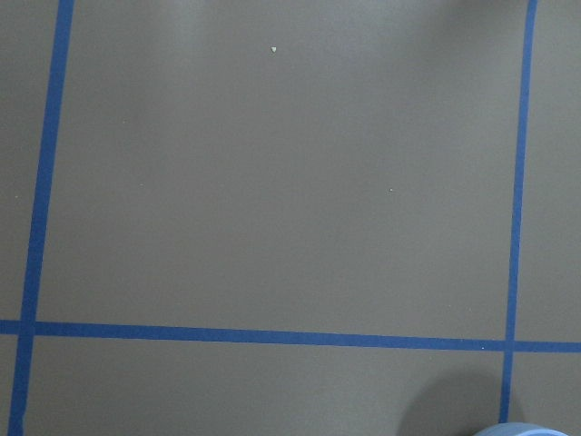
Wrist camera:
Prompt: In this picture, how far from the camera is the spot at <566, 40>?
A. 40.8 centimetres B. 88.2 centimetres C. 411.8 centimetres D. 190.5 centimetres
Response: A

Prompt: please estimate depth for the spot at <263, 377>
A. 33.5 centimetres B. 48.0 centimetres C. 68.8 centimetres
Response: A

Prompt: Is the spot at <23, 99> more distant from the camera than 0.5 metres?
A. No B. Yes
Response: A

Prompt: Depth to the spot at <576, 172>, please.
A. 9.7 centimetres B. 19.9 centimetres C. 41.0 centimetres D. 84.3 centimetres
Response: C

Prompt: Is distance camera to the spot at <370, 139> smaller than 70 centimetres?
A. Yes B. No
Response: A

